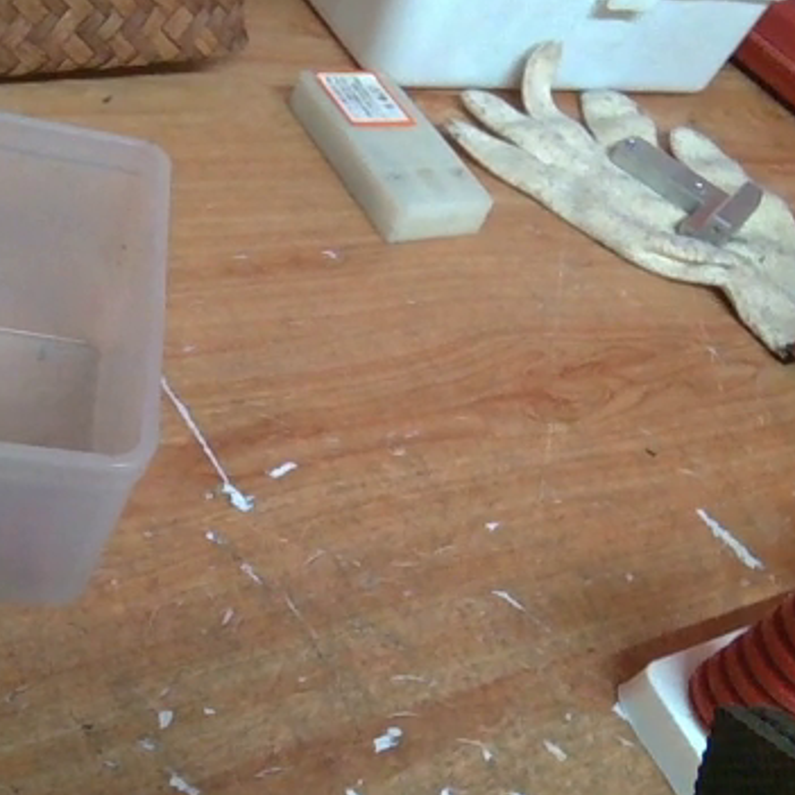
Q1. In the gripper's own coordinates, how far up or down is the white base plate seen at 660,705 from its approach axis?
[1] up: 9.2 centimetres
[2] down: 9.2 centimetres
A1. [2] down: 9.2 centimetres

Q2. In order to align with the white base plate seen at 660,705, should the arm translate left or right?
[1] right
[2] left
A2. [1] right

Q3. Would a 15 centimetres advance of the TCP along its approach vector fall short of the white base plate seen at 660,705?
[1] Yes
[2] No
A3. [2] No

